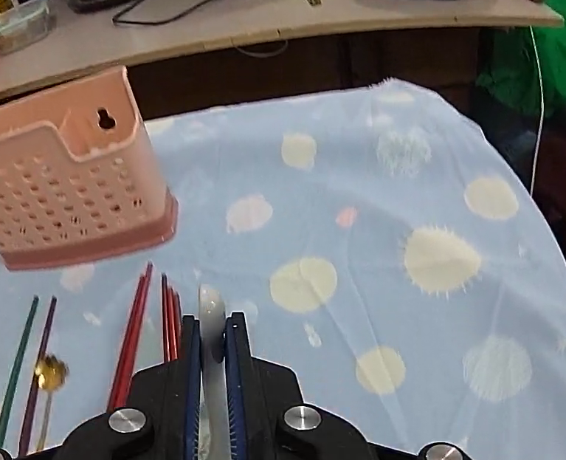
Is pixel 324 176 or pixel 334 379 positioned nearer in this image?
pixel 334 379

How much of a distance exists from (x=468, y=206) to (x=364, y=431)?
20.7cm

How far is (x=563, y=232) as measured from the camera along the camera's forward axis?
857mm

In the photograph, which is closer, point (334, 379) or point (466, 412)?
point (466, 412)

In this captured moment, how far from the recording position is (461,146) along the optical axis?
1.320 feet

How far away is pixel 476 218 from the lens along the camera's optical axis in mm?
357

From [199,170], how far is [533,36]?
0.708m

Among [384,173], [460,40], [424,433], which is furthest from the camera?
[460,40]

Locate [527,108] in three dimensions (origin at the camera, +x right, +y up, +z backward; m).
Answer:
(0.502, 0.235, -0.807)

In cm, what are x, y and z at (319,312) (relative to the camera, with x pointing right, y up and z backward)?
(2.7, -5.9, -32.4)

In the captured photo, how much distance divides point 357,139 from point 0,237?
0.352m

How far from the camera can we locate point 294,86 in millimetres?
828

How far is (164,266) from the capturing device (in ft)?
1.234

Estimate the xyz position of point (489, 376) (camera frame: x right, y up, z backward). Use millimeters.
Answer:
(137, -94, -266)

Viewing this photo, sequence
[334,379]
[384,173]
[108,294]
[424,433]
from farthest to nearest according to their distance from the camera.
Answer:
[384,173], [108,294], [334,379], [424,433]

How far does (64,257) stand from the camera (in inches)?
15.32

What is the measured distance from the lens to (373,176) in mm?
404

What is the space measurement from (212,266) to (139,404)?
0.948ft

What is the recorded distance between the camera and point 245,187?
1.399 feet

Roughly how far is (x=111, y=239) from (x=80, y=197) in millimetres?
53

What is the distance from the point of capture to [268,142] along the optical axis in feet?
1.447

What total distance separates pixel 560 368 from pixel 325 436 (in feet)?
0.840

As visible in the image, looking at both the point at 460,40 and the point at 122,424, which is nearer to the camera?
the point at 122,424
